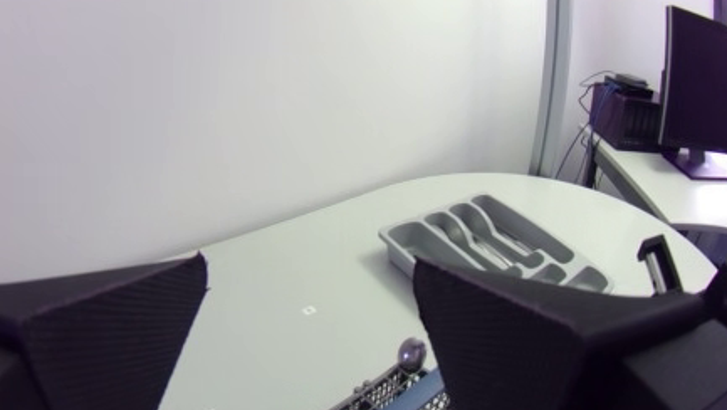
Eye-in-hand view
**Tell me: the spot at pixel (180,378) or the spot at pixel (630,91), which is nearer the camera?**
spot at pixel (180,378)

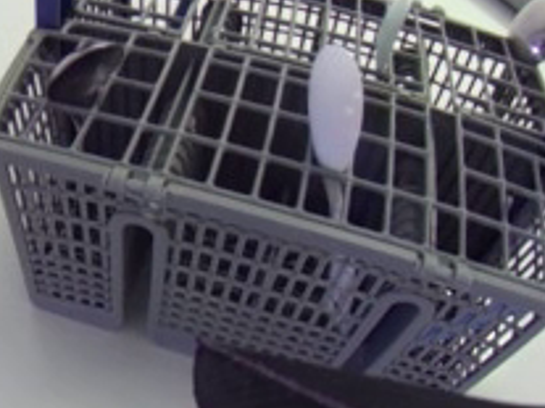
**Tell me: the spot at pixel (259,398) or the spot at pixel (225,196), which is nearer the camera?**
spot at pixel (259,398)

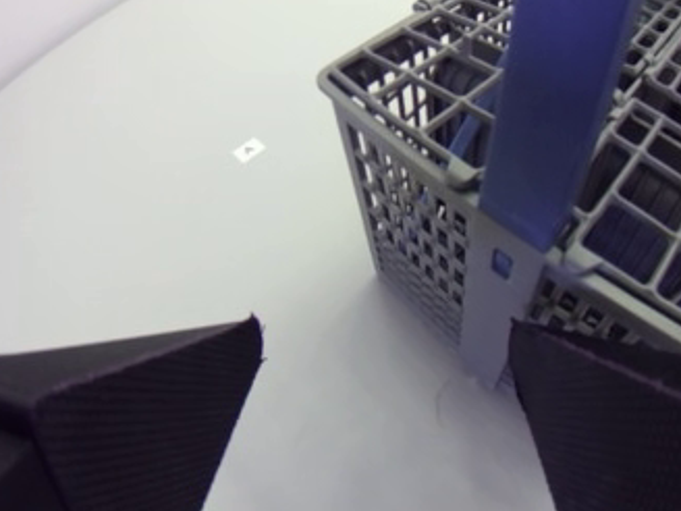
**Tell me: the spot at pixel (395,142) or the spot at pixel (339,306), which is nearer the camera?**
spot at pixel (395,142)

